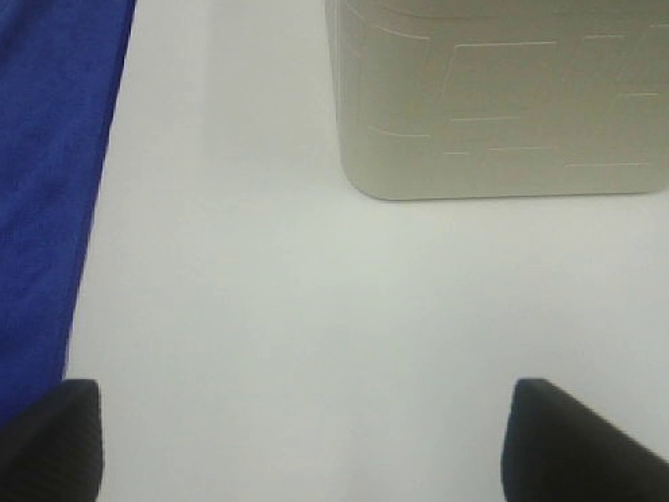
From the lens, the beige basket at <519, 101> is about 35 centimetres away.
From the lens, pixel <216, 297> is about 38 centimetres away.
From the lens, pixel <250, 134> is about 45 centimetres away.
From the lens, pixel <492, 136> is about 37 centimetres away.
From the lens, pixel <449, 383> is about 36 centimetres away.
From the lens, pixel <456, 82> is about 33 centimetres away.
